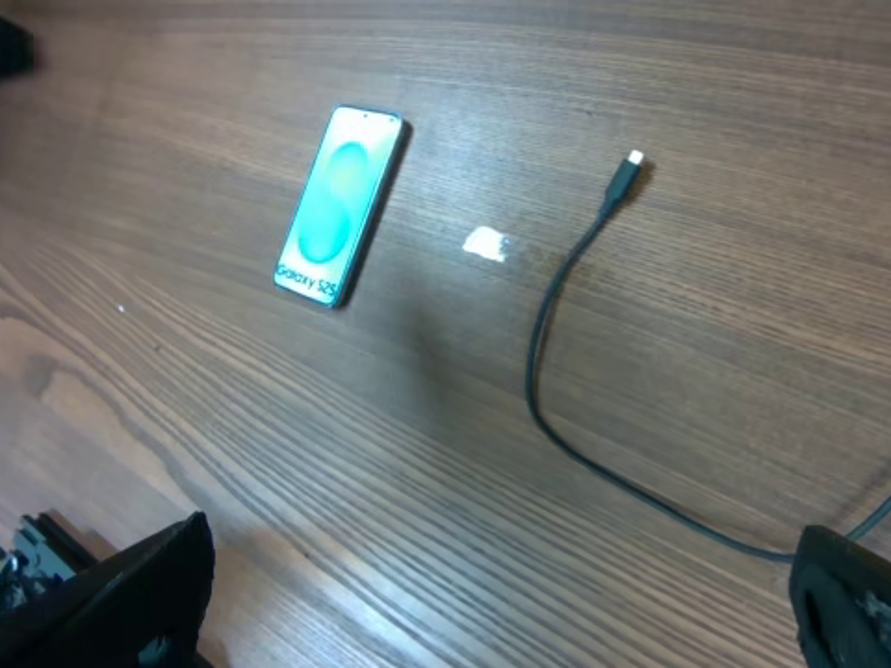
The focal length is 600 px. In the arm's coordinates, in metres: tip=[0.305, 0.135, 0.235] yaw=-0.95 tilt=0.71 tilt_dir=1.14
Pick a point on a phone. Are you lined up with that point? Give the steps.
Phone: pixel (346, 188)
Spot straight below the gripper: (685, 473)
Gap right in the image: about -0.227 m
Gap up in the image: about 0.195 m
Image right, in the arm's axes = (cos(yaw), sin(yaw)) = (cos(-0.95), sin(-0.95)) = (0.582, -0.813)
Image up, in the arm's axes = (-sin(yaw), cos(yaw)) = (0.813, 0.582)
Move = gap right * image right + gap up * image up = -0.227 * (0.582, -0.813) + 0.195 * (0.813, 0.582) = (0.026, 0.298) m
Goal = tip + move = (0.305, 0.135) + (0.026, 0.298) = (0.331, 0.433) m
Length of the move = sqrt(0.026^2 + 0.298^2) = 0.299 m
Lined up (within 0.02 m)? 0.299 >= 0.02, so no
